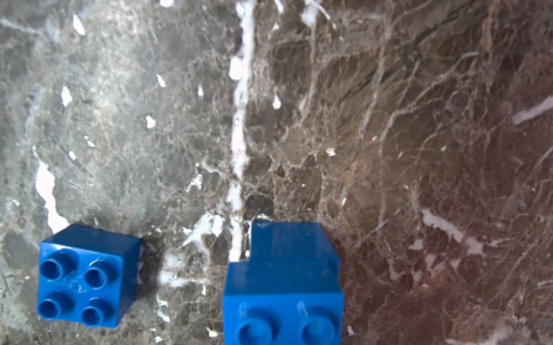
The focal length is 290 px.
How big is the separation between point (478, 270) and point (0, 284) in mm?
232

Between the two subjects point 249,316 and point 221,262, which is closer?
point 249,316

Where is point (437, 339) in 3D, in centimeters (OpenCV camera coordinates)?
(8.7, 8.5, 15.2)

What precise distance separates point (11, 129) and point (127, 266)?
7.1 cm

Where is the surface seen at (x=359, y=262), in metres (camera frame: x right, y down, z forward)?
(0.041, 0.042, 0.141)

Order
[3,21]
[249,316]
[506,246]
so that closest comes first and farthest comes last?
[249,316] → [3,21] → [506,246]

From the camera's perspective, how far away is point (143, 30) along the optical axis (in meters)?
0.119

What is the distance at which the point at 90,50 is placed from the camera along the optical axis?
11.9 cm

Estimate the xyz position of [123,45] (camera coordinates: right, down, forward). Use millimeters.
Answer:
(-60, -46, 120)

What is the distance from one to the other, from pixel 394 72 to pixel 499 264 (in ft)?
0.349

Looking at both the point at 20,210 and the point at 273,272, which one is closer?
the point at 273,272

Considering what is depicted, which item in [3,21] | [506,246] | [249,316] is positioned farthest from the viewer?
[506,246]

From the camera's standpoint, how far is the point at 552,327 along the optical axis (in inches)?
6.09

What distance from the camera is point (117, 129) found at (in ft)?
0.409

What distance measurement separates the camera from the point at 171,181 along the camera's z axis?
12.9 cm

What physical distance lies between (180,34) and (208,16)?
1.3 centimetres

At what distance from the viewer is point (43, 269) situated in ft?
0.356

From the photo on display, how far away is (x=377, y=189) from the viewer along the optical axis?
13.6cm

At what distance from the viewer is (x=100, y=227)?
0.131 m

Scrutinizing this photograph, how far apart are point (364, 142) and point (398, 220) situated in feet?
0.130

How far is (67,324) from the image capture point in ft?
0.451

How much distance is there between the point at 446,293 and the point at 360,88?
0.107 m
